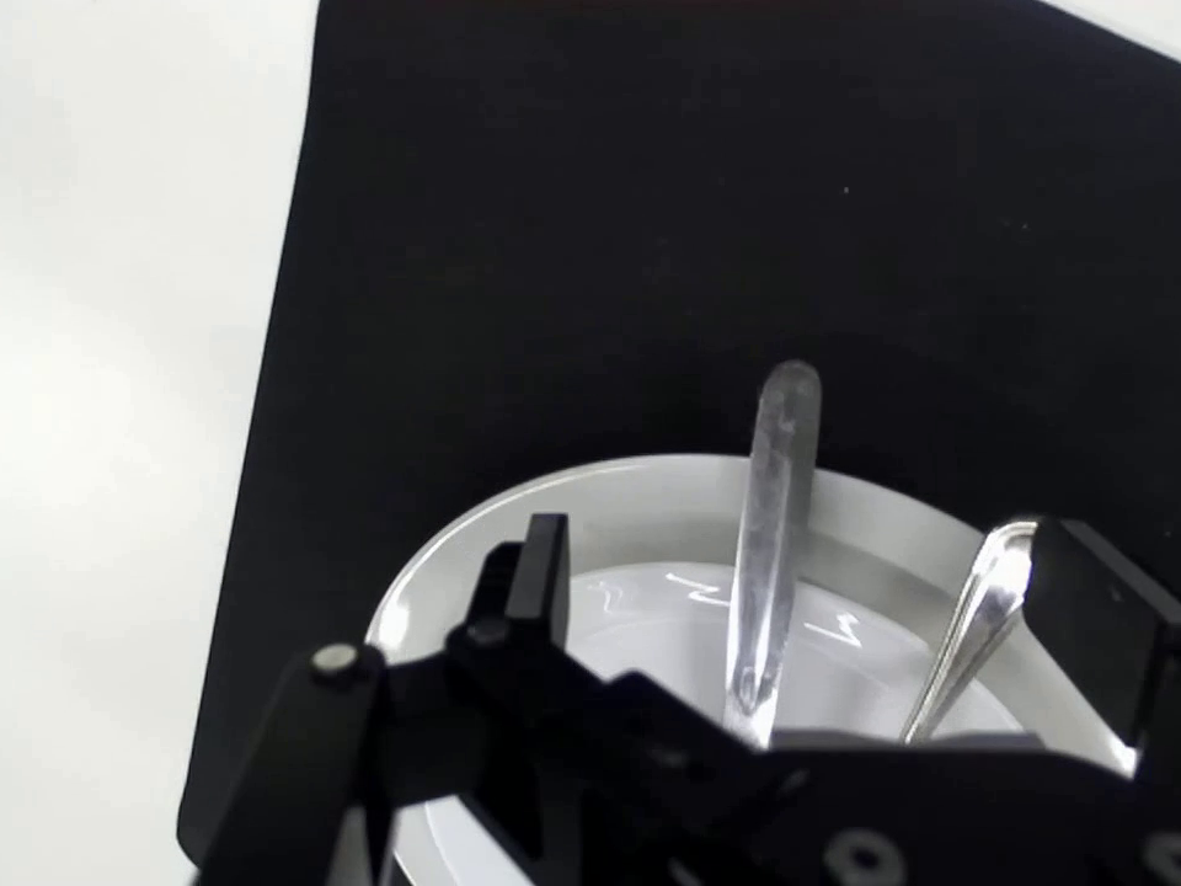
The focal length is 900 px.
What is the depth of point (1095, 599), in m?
0.143
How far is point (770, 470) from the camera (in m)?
0.219
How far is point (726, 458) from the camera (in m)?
0.223
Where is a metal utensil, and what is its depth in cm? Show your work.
Position in the image: (770, 543)
Edge pixels: (737, 549), (800, 558)
Apparent size = √((800 − 737)² + (558 − 549)²) = 64 px
Real size ≈ 1.6 cm
Depth = focal length × real size ÷ apparent size = 900 × 1.6 ÷ 64 = 22.5 cm
